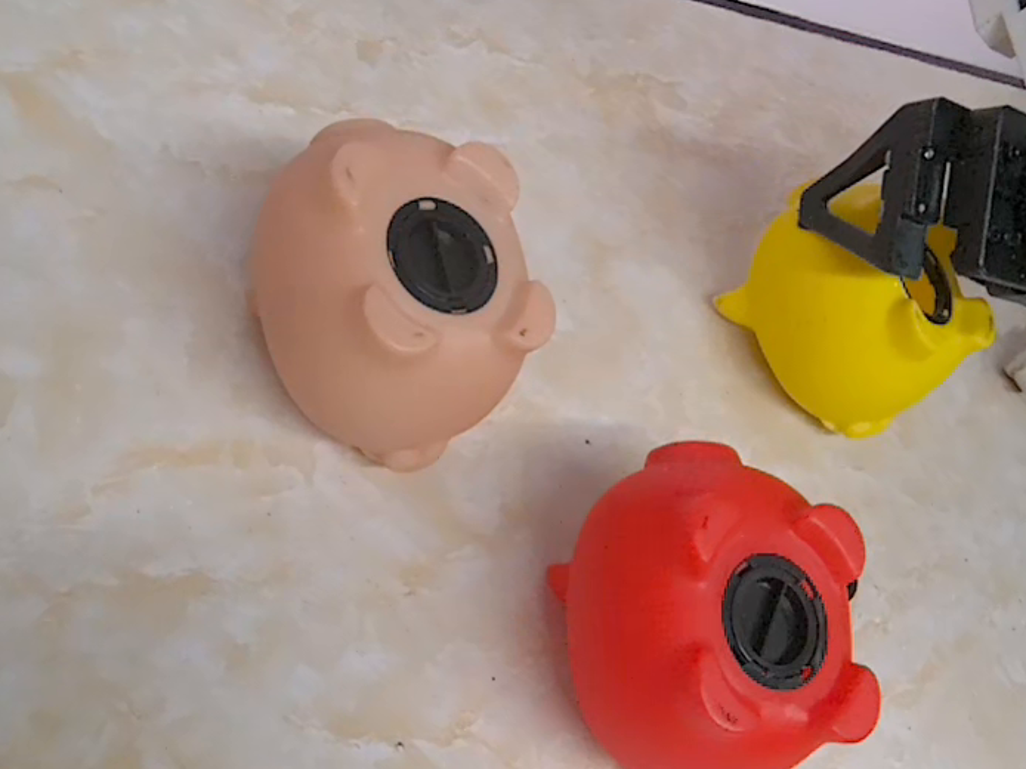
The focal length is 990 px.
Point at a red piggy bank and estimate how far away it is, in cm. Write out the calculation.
Pixel: (704, 583)
Opposite edges: (571, 653), (853, 589)
Apparent size = √((853 - 571)² + (653 - 589)²) = 289 px
True size ≈ 10.2 cm
Distance from the camera = focal length · true size / apparent size = 990 · 10.2 / 289 = 34.9 cm
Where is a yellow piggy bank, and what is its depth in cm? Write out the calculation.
Pixel: (852, 342)
Opposite edges: (755, 255), (935, 385)
Apparent size = √((935 - 755)² + (385 - 255)²) = 222 px
True size ≈ 10.6 cm
Distance from the camera = focal length · true size / apparent size = 990 · 10.6 / 222 = 47.3 cm
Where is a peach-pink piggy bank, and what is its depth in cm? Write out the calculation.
Pixel: (399, 299)
Opposite edges: (287, 390), (511, 166)
Apparent size = √((511 - 287)² + (390 - 166)²) = 317 px
True size ≈ 11.4 cm
Distance from the camera = focal length · true size / apparent size = 990 · 11.4 / 317 = 35.6 cm
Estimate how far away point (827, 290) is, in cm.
46.9
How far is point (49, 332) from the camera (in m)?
0.38
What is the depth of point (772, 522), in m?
0.34
